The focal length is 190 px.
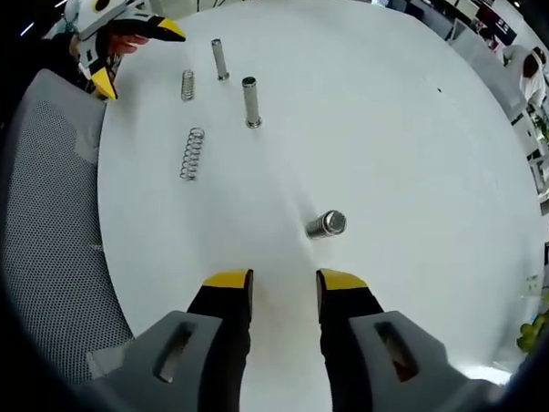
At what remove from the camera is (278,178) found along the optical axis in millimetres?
176

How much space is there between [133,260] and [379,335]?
201 millimetres

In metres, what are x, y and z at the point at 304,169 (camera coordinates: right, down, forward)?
(0.028, -0.034, 0.179)

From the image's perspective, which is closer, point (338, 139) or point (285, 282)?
point (285, 282)

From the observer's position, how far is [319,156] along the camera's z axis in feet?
0.604

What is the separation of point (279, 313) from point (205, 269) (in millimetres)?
72

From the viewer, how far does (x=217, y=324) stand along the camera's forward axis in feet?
0.211

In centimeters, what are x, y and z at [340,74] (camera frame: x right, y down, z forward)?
(10.1, -19.8, 23.1)

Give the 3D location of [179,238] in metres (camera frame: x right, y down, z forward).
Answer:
(-0.084, 0.030, 0.157)

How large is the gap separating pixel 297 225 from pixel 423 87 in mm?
396

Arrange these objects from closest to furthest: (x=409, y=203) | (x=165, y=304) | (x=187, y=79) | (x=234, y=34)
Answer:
1. (x=165, y=304)
2. (x=409, y=203)
3. (x=187, y=79)
4. (x=234, y=34)

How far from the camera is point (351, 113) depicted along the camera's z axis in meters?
0.205

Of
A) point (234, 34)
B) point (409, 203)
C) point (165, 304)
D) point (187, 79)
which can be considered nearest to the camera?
point (165, 304)

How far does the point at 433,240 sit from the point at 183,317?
237 mm

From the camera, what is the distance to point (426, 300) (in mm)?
141

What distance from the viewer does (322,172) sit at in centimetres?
17.9

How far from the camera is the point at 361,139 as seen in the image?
0.194 m

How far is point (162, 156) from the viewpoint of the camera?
0.592 ft

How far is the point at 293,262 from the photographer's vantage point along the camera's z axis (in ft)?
0.506

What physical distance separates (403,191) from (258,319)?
191 millimetres

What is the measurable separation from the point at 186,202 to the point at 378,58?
0.425 meters

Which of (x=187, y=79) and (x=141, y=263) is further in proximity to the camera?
(x=187, y=79)
